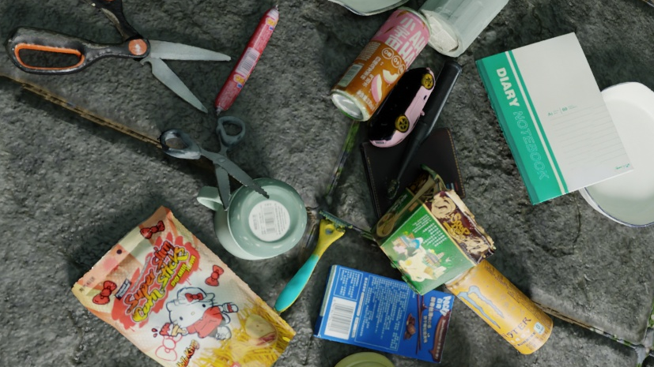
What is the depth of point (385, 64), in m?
0.857
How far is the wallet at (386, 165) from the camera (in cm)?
90.5
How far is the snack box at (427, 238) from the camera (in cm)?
85.0
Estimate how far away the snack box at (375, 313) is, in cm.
85.8
